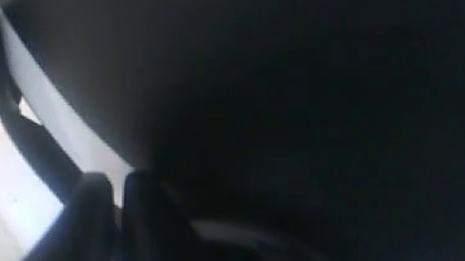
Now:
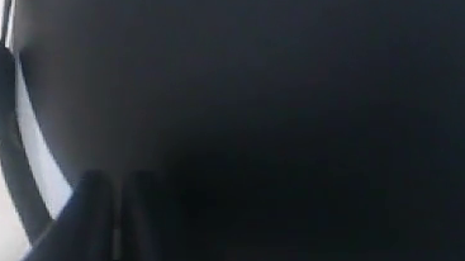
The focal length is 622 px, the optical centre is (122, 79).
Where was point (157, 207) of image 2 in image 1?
on the gripper
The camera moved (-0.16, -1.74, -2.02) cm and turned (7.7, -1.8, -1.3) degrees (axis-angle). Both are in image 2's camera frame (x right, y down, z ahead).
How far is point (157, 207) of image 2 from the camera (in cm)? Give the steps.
Same point in image 1: it moves with the camera, so can't triangulate
Depth ≈ 9.7 cm
